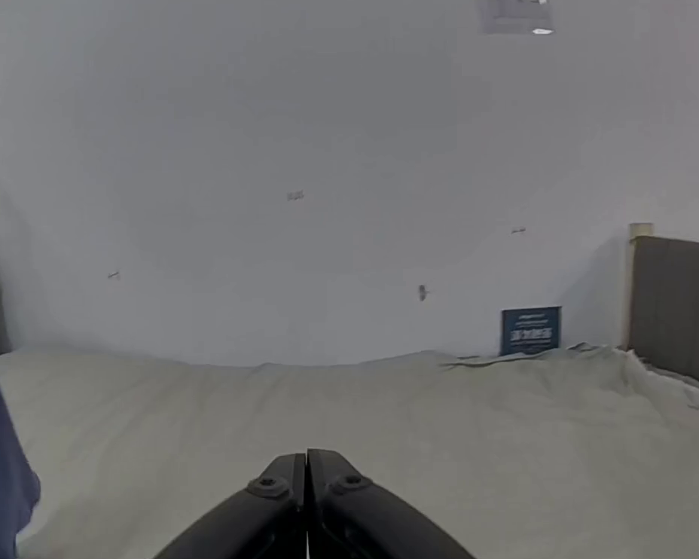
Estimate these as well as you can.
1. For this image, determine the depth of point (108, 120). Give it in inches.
About 47.0in
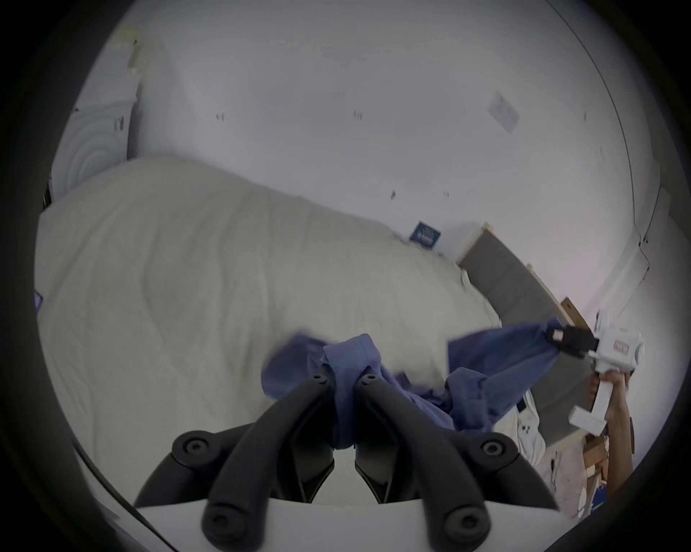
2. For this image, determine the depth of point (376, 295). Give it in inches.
About 22.9in
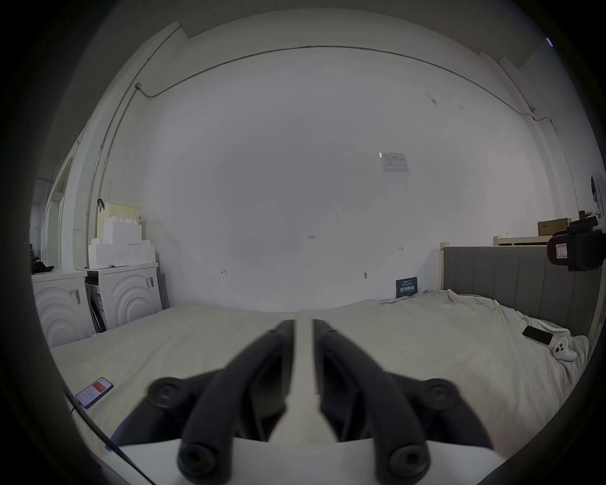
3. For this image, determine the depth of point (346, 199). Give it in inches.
About 45.4in
